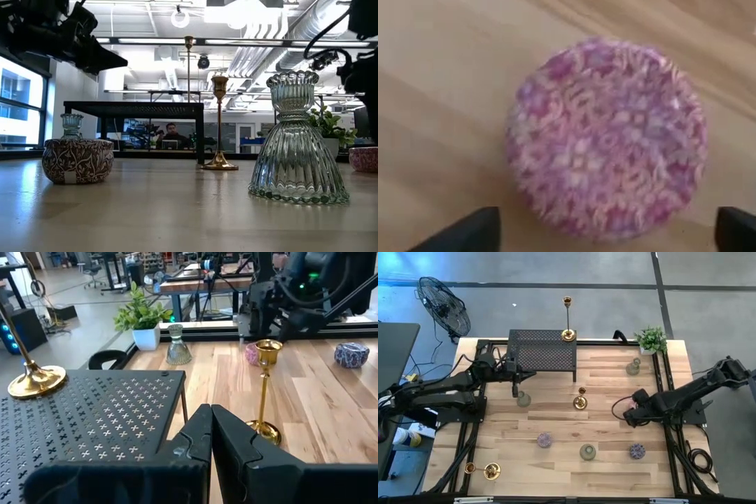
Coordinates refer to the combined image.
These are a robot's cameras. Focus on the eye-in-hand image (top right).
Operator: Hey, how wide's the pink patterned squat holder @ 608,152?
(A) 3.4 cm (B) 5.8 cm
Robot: (B) 5.8 cm
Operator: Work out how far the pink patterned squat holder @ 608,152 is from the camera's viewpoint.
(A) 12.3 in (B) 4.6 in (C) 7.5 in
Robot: (B) 4.6 in
